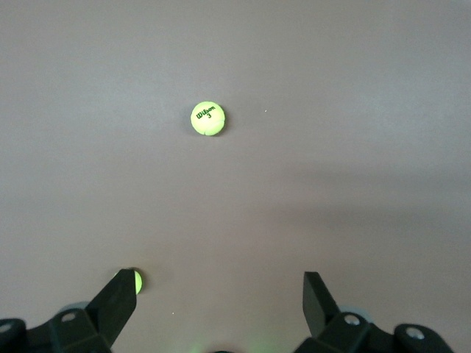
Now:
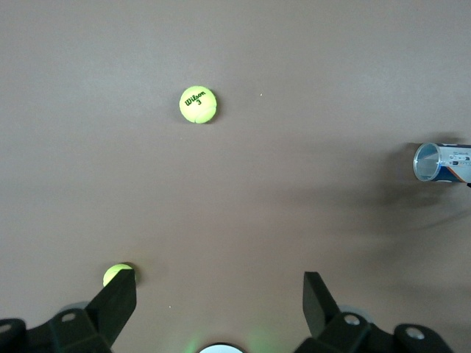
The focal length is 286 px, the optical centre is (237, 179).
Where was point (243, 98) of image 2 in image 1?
[249, 114]
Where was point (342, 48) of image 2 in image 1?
[340, 70]
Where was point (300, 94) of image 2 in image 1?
[302, 111]
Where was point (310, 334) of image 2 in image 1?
on the gripper
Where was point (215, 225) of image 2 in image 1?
[220, 232]
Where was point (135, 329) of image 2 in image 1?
[138, 335]
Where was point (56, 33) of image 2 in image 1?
[81, 52]
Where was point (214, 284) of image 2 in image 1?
[217, 291]
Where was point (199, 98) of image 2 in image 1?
[209, 112]
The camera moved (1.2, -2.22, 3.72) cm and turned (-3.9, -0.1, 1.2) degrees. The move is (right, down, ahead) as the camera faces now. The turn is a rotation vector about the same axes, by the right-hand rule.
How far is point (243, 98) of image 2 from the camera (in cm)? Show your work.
Same point in image 1: (249, 114)
Lens distortion: small
With the camera's turn undone = (249, 114) rotated by (3.9, 0.1, -1.2) degrees = (248, 93)
Disparity in x = 248 - 243 = 5 px, too small to triangulate
Depth ≈ 57.0 cm
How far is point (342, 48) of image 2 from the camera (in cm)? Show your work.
Same point in image 1: (340, 70)
Lens distortion: small
With the camera's turn undone = (340, 70) rotated by (3.9, 0.1, -1.2) degrees = (341, 45)
Disparity in y = 45 - 48 = -3 px, too small to triangulate
Depth ≈ 54.5 cm
